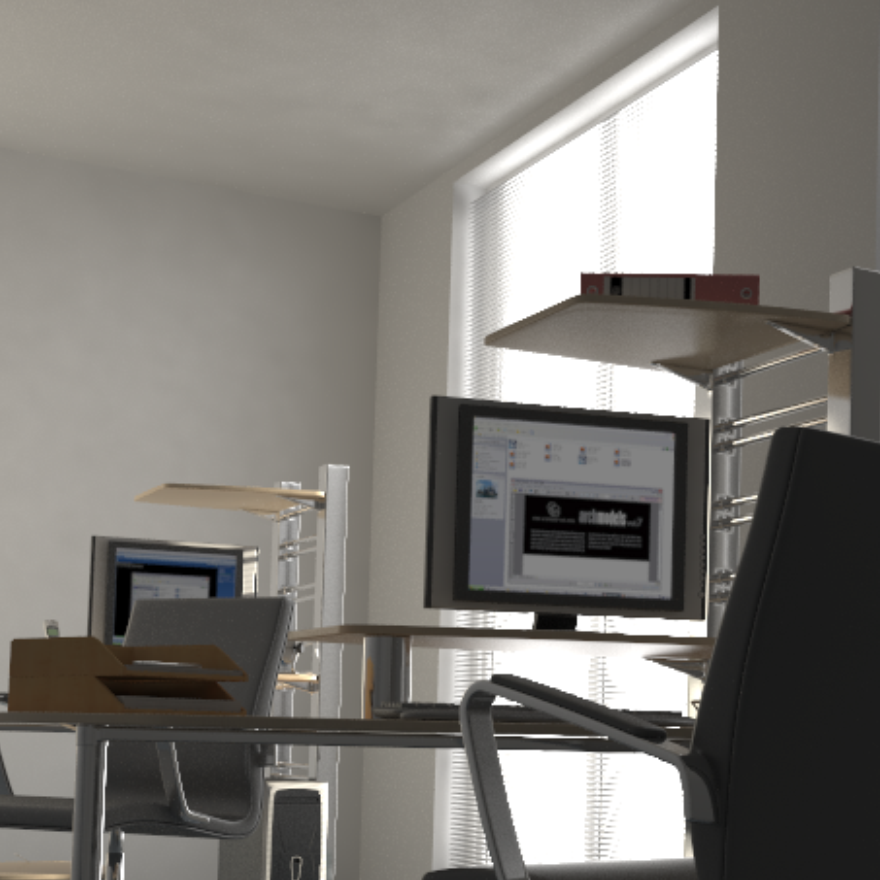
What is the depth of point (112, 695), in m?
2.681
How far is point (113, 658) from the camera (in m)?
2.684
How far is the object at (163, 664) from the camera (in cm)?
264.8
